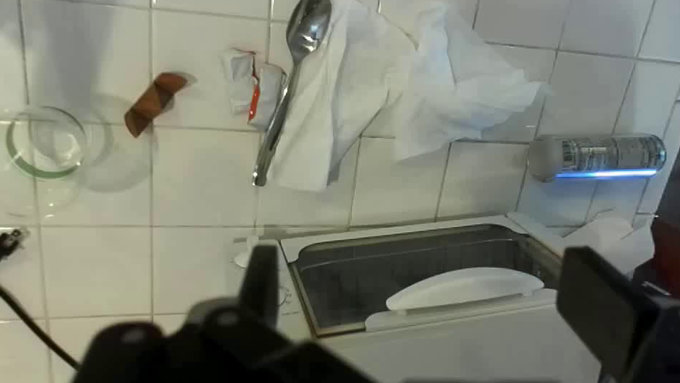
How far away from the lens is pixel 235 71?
51.5 centimetres

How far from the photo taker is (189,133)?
54.1 cm

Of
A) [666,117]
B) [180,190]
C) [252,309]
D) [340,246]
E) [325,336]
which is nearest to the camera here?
[252,309]

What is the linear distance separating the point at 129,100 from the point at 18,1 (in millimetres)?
121

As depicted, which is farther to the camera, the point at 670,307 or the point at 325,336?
the point at 325,336

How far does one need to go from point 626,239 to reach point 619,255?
0.079ft

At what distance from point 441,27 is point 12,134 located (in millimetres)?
430

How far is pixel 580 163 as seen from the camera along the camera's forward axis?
62.5cm

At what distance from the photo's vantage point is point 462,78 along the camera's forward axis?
1.891 feet

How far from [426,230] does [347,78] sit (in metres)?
0.210

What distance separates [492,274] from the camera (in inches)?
18.45

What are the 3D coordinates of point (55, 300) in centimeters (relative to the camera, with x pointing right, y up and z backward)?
(-31.2, -12.0, -56.9)

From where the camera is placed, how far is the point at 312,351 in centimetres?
9.6

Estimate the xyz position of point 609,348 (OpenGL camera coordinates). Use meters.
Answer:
(0.068, -0.040, -0.135)

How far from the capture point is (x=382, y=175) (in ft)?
2.026

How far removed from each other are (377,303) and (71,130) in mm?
359

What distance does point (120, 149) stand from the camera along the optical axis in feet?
1.732

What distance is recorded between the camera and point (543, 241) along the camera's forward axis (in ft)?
1.957

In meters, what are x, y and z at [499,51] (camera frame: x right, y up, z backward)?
(0.176, 0.155, -0.598)

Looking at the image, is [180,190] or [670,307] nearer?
[670,307]

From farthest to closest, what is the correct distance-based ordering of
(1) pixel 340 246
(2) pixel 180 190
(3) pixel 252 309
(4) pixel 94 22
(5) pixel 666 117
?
(5) pixel 666 117
(1) pixel 340 246
(2) pixel 180 190
(4) pixel 94 22
(3) pixel 252 309

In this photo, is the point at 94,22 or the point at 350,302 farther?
the point at 350,302

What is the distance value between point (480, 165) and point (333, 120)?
208 millimetres
